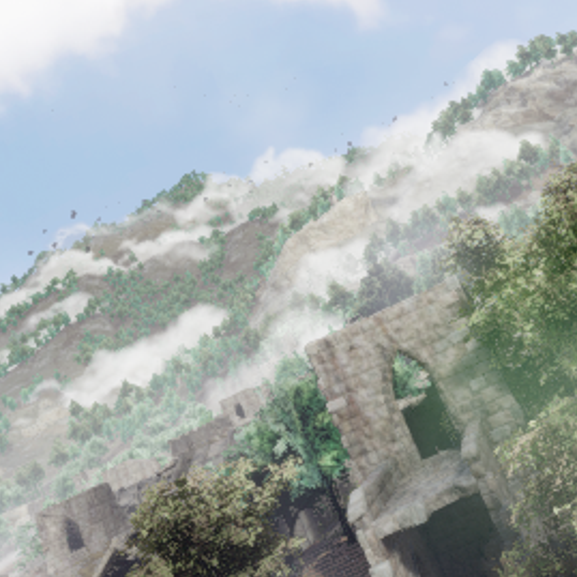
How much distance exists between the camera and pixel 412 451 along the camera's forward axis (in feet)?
79.9

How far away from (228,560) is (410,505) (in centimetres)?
924

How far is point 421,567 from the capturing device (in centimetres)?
2199

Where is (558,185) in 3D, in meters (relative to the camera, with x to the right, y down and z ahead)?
(9.84, -3.79, 23.93)

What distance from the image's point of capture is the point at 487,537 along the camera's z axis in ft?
77.4

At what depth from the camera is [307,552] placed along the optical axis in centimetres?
4974

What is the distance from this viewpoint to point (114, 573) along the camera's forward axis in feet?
147

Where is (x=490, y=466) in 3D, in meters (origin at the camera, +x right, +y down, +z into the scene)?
(5.84, 4.88, 20.34)

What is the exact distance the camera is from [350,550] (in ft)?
117

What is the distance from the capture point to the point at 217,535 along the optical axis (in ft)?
80.7

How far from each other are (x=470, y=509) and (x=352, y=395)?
17.2ft

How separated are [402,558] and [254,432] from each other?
60.8 feet

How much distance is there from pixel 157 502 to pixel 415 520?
11.0 metres

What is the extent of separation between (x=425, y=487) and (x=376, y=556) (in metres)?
2.68

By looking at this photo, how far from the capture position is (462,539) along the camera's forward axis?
23.8 meters

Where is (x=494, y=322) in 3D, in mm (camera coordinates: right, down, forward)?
(6570, 943, 21700)

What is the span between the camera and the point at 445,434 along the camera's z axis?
1160 inches
